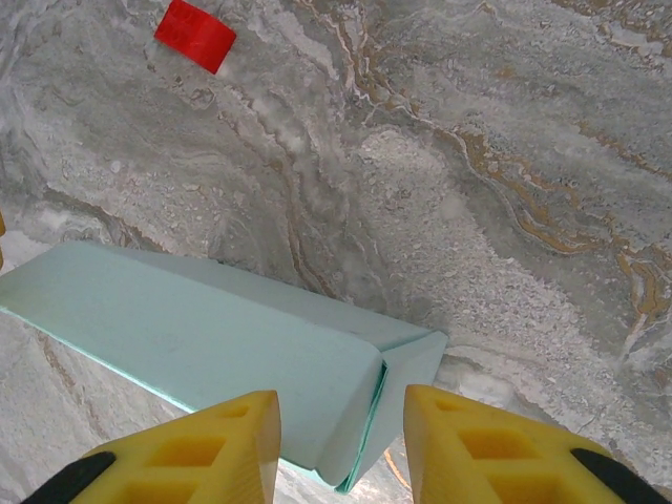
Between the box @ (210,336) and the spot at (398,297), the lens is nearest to the box @ (210,336).
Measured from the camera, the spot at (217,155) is 28 centimeters away.
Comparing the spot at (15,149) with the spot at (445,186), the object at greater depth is the spot at (15,149).
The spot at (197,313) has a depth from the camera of 14 centimeters.
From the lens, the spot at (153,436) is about 7 centimeters away.
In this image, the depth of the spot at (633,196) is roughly 18 centimeters.
